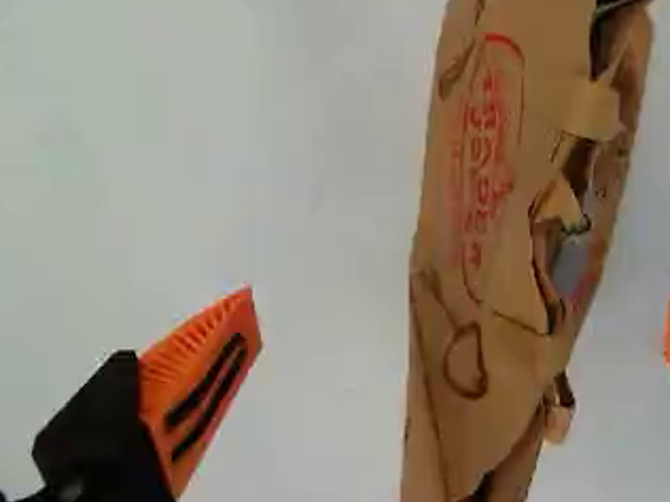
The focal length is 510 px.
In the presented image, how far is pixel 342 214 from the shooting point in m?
0.544

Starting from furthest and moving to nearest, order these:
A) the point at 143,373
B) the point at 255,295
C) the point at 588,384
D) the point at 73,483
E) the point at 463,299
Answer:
the point at 255,295 > the point at 588,384 > the point at 463,299 > the point at 143,373 > the point at 73,483

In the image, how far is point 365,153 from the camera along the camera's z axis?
20.09 inches

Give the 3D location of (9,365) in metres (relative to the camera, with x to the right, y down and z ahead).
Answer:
(-0.421, 0.147, 0.818)

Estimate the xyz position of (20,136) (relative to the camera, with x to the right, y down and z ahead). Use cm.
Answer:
(-35.0, -13.6, 67.0)

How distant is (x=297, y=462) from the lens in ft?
2.248

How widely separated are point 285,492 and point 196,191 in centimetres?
39.7

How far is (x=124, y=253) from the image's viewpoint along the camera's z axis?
0.672 meters

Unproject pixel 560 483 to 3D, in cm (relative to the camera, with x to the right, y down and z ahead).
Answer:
(25.1, 26.3, 55.3)

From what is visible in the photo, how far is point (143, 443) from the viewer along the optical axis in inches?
5.29

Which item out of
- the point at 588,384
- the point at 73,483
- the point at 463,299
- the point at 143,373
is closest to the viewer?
the point at 73,483

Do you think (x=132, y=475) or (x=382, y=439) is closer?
(x=132, y=475)

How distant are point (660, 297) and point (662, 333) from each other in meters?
0.039

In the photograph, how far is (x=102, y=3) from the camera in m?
0.568

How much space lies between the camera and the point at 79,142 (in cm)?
64.1

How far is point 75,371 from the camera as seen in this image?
772 millimetres

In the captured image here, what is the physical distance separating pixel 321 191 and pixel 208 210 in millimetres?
136

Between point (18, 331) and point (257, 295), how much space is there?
361 mm

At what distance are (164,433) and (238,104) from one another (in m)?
0.455

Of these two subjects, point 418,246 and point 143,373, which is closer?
point 143,373

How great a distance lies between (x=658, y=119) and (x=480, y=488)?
0.346 metres

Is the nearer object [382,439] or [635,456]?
[635,456]

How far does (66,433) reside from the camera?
5.30 inches
